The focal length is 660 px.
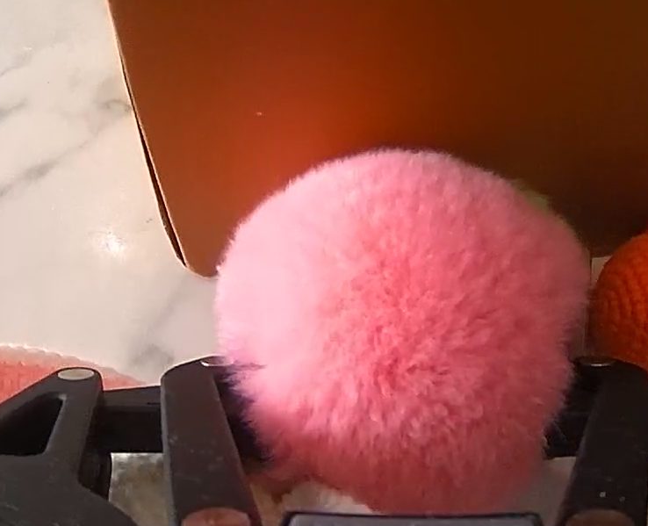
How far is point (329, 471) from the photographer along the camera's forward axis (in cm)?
10.6

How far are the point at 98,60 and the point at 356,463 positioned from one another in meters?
0.203

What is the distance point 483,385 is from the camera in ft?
0.343

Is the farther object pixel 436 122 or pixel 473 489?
pixel 436 122

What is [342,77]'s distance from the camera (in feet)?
0.418

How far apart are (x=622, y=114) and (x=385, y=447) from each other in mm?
95

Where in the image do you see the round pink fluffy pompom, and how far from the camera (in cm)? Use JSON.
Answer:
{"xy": [399, 329], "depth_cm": 10.8}

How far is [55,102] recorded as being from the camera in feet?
0.762

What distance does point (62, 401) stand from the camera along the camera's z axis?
9.5cm

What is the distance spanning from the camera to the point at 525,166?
0.153 metres

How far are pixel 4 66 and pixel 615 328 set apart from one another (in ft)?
0.814

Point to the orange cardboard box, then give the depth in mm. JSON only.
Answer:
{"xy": [583, 84], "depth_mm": 131}

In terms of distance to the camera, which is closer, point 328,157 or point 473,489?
point 473,489

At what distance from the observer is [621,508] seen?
0.210ft

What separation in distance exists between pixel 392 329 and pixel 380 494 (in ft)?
0.093

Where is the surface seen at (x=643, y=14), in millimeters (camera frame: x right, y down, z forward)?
(64, -50, 114)

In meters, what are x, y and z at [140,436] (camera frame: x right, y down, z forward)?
(-0.030, 0.028, 0.101)

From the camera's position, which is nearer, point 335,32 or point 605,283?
point 335,32

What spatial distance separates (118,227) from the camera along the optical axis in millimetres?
202
